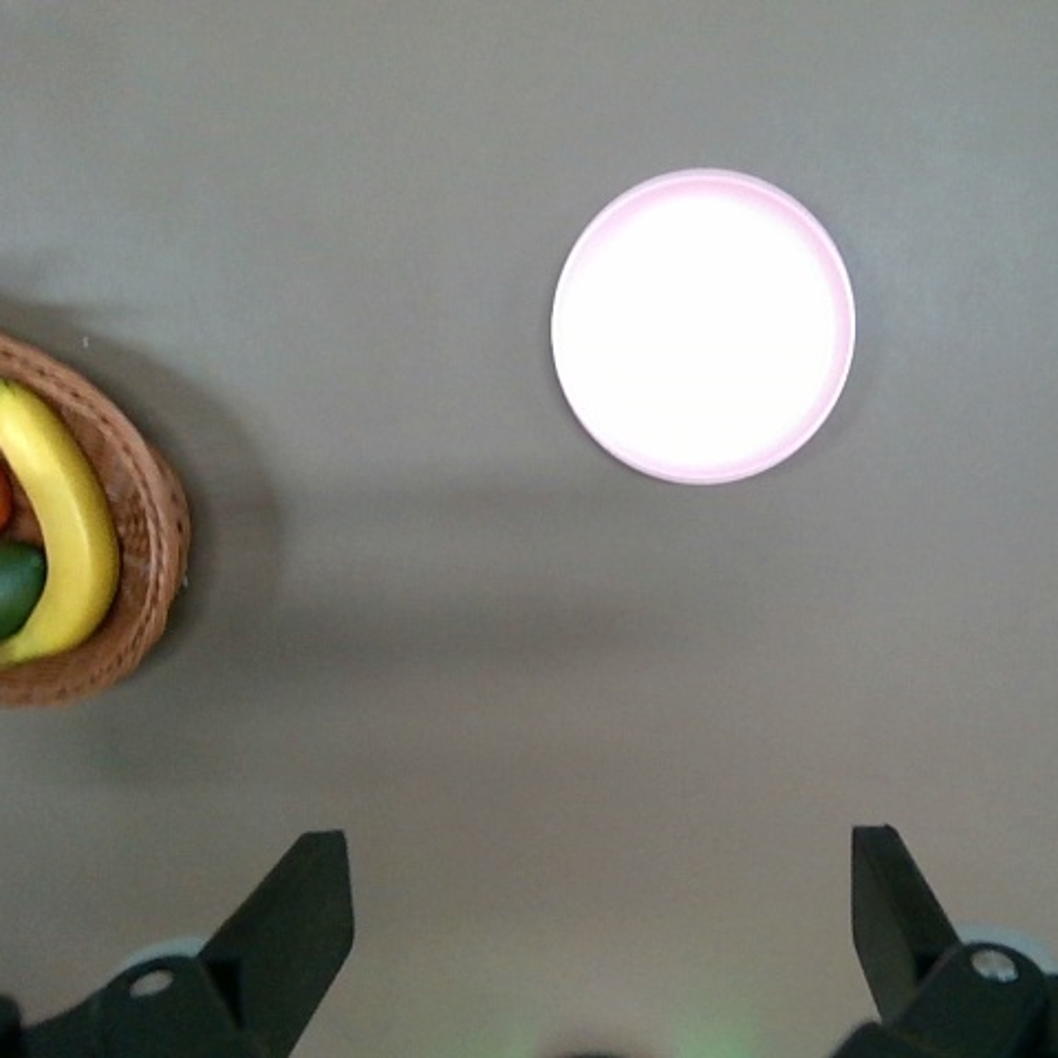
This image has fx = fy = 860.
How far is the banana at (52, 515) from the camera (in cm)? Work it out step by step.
Actual size ≈ 16.6 cm
Opposite edges: (50, 656), (54, 414)
Size in pixels = √((54 − 50)² + (656 − 414)²) = 242 px
Distance = focal length × actual size / size in pixels = 860 × 16.6 / 242 = 59.0 cm
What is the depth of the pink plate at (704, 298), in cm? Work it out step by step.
Actual size ≈ 20.1 cm
Opposite edges: (703, 170), (703, 483)
Size in pixels = 483 − 170 = 313 px
Distance = focal length × actual size / size in pixels = 860 × 20.1 / 313 = 55.2 cm
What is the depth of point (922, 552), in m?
0.599
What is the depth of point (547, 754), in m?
0.638
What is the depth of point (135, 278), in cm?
58.3
